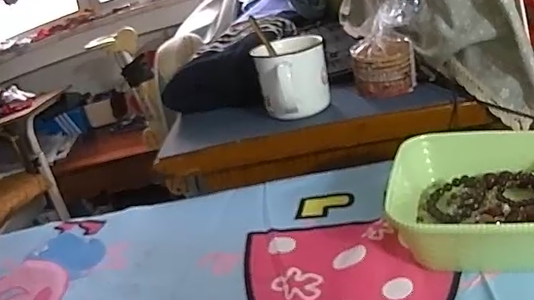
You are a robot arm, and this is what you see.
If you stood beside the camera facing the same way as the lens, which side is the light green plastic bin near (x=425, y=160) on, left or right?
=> right
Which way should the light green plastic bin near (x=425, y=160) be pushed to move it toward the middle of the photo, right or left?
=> left
